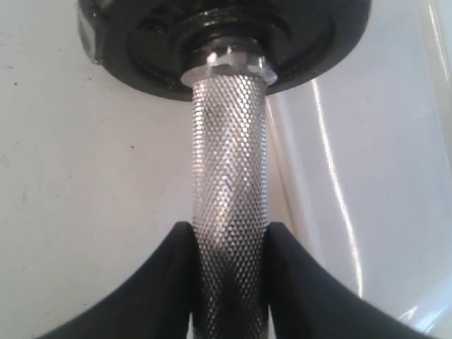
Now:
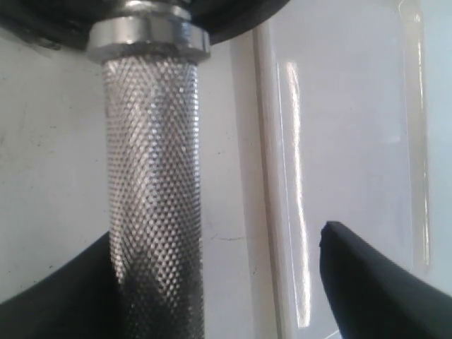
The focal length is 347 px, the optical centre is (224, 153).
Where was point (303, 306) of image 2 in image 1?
hidden
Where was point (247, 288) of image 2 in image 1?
hidden
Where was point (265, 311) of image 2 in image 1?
hidden
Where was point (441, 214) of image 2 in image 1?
out of view
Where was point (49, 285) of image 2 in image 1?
on the gripper
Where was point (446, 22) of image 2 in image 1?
out of view
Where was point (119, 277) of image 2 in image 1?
on the gripper
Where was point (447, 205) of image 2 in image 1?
out of view
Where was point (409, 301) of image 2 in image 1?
on the gripper
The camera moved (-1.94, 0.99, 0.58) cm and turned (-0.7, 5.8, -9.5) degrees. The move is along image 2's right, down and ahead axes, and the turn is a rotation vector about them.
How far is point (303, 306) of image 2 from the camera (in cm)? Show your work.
In image 1: hidden, so can't triangulate
Depth by eye ≈ 20.5 cm
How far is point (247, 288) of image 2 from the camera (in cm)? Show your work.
In image 1: hidden, so can't triangulate
Depth by eye ≈ 17.9 cm
